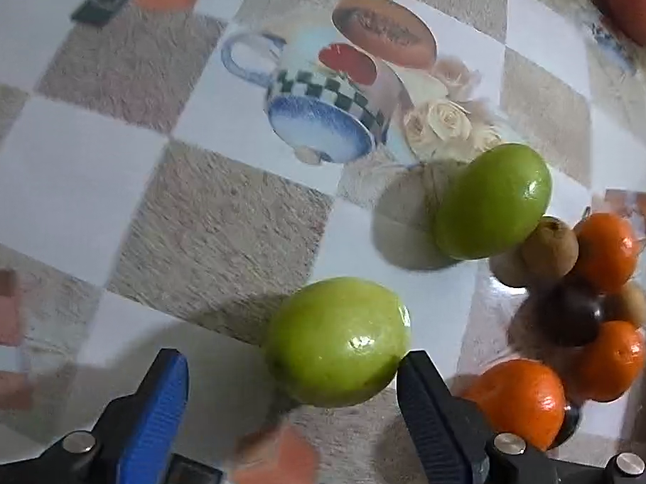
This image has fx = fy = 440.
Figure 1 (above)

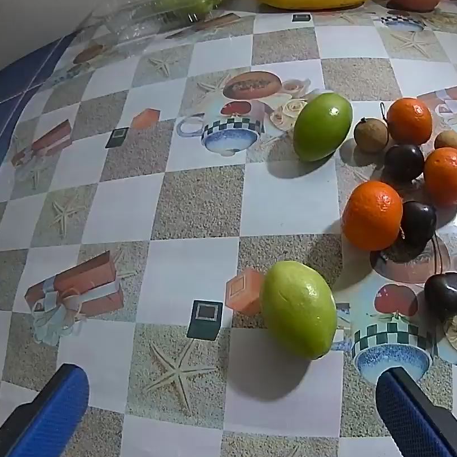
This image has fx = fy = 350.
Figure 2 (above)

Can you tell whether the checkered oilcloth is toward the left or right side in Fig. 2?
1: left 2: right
2
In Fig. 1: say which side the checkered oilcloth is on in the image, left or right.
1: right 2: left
2
